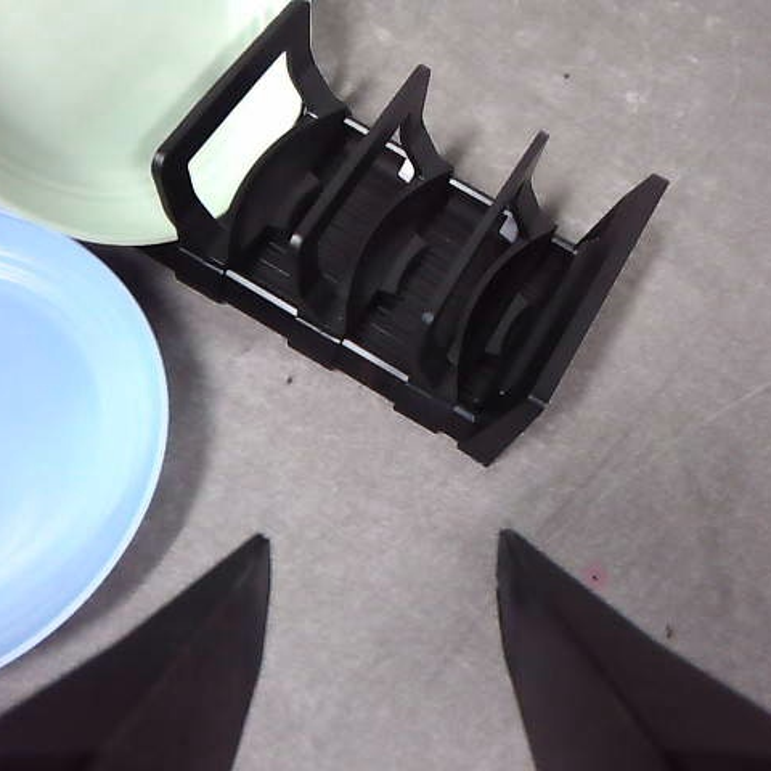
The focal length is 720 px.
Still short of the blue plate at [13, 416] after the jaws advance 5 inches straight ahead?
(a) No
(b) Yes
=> (b)
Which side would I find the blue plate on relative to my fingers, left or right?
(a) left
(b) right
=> (a)
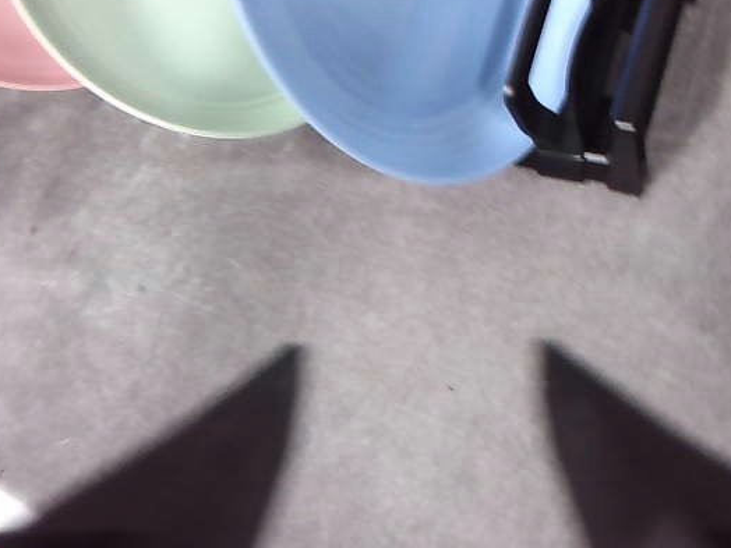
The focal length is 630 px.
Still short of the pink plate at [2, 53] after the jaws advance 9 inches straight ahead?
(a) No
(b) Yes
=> (b)
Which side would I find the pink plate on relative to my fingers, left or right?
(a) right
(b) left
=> (b)
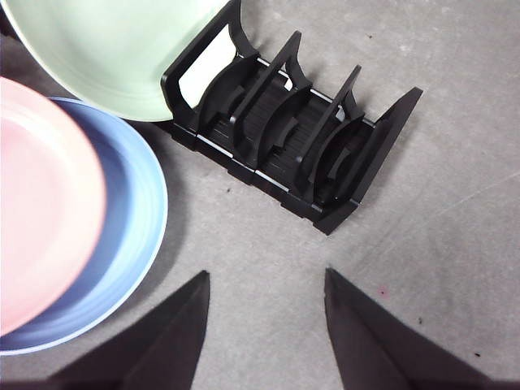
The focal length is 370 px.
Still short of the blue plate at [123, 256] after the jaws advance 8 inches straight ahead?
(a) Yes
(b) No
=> (b)
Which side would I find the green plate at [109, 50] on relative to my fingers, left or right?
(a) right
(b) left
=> (b)
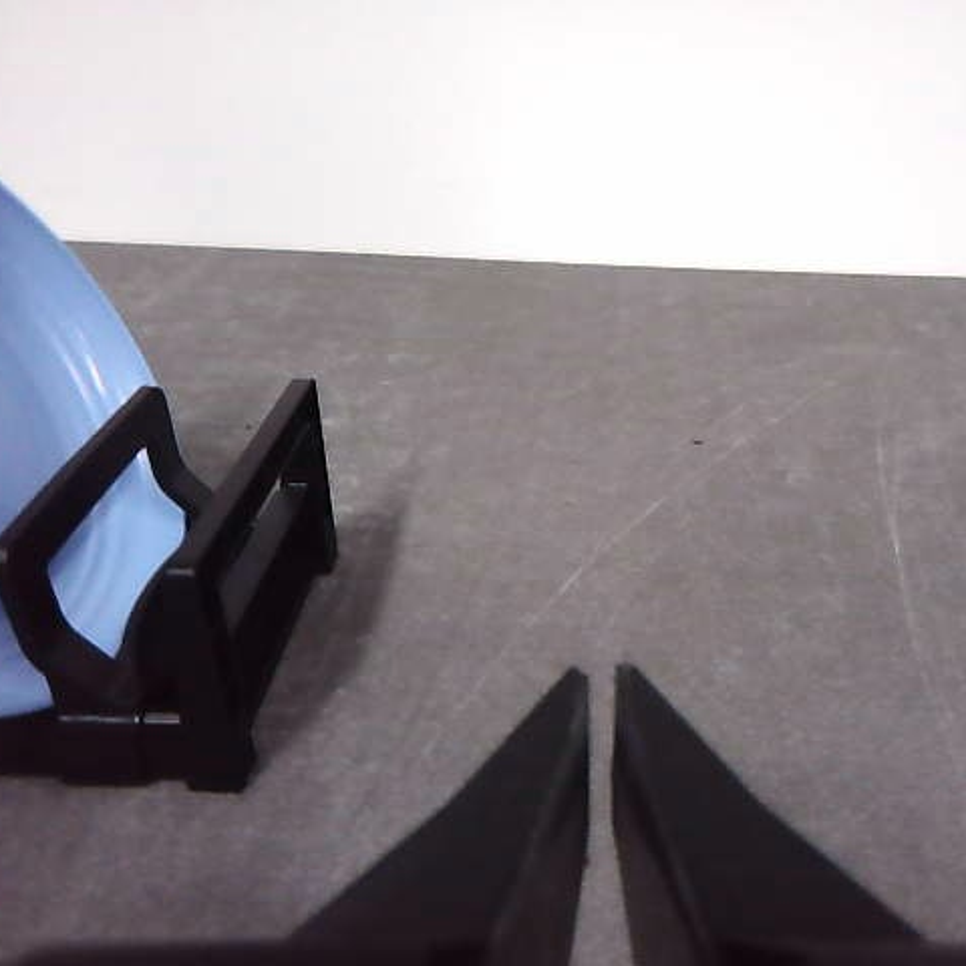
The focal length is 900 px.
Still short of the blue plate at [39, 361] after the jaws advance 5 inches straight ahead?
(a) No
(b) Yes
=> (b)
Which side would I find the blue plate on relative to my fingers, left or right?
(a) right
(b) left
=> (b)
